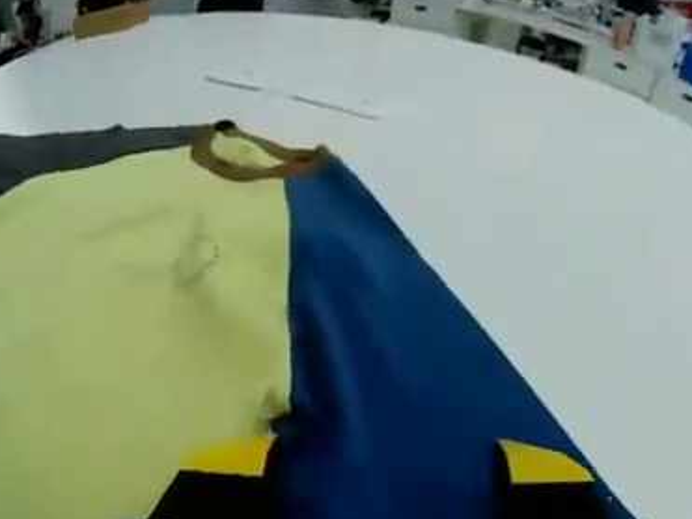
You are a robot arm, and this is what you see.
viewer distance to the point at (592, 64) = 158.4 cm
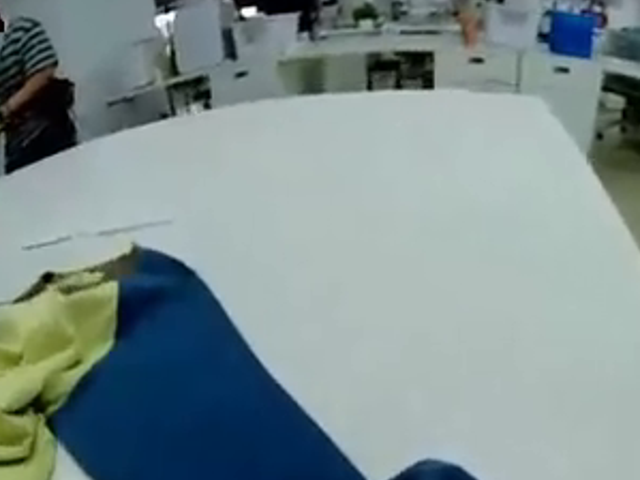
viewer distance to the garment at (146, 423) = 23.3 cm
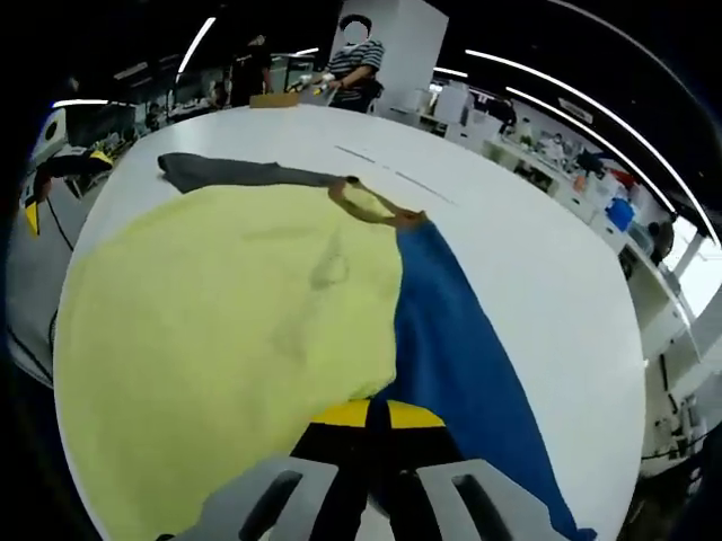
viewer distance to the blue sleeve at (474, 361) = 15.5 cm
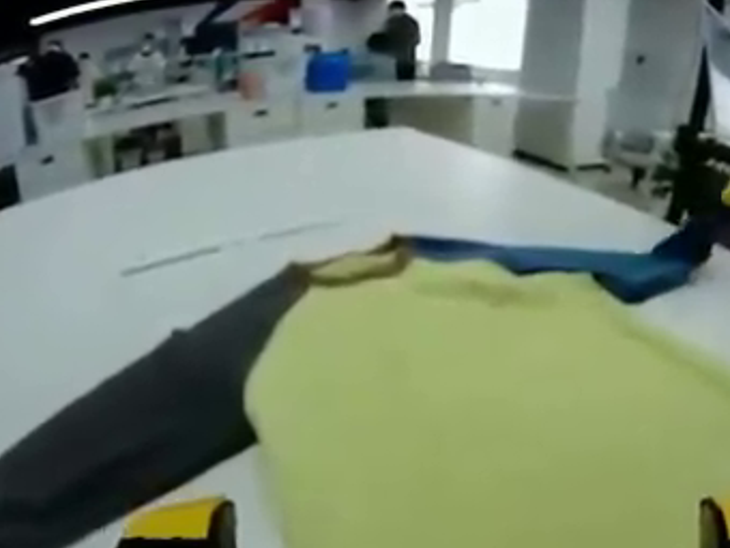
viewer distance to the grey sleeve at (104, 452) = 24.7 cm
